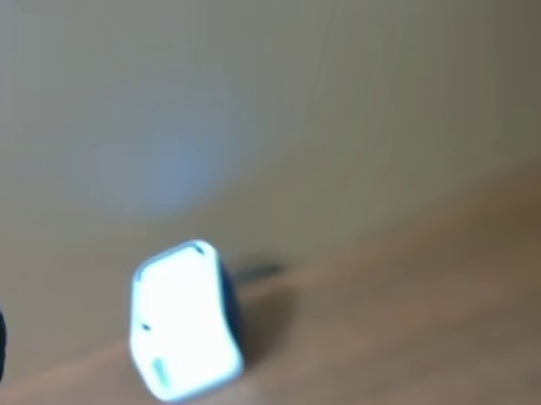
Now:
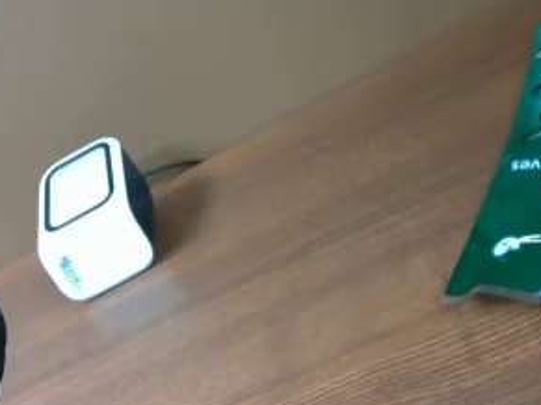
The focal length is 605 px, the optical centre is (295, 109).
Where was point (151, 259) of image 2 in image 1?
[240, 369]
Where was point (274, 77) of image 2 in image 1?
[361, 195]
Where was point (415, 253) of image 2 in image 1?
[506, 403]
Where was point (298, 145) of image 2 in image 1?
[382, 267]
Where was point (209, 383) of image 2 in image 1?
out of view
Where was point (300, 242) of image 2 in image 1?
[387, 373]
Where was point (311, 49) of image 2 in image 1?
[398, 172]
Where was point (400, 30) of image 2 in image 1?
[486, 161]
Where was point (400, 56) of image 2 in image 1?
[484, 185]
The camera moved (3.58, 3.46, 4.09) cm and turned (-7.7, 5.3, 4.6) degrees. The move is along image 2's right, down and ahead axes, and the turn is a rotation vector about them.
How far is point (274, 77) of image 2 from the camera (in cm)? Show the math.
Same point in image 1: (361, 195)
Lens distortion: small
Corrected for the turn = (361, 195) rotated by (7.7, -5.3, -4.6) degrees = (308, 110)
Parallax in x = 308 − 274 = 34 px
Pixels from centre = 308 − 295 = 13 px
Depth = (focal length × move right − pixels from centre × move ahead) ÷ parallax = (605 × 3.58 − 13 × 4.09) ÷ 34 = (2165.9 − 53.17) ÷ 34 = 2112.73 ÷ 34 = 62.1 cm
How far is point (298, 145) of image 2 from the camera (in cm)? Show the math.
Same point in image 1: (382, 267)
Lens distortion: small
Corrected for the turn = (382, 267) rotated by (7.7, -5.3, -4.6) degrees = (333, 177)
Parallax in x = 333 − 298 = 35 px
Pixels from centre = 333 − 295 = 38 px
Depth = (focal length × move right − pixels from centre × move ahead) ÷ parallax = (605 × 3.58 − 38 × 4.09) ÷ 35 = (2165.9 − 155.42) ÷ 35 = 2010.48 ÷ 35 = 57.4 cm
